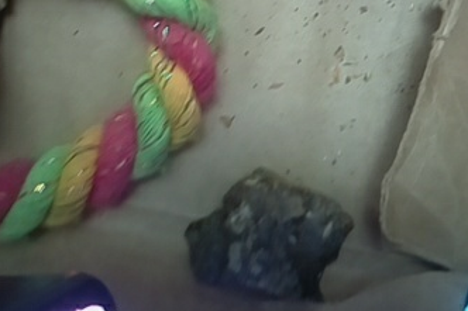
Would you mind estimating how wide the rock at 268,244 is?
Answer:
Around 3.2 cm across.
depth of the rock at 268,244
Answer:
Somewhere near 11.2 cm.
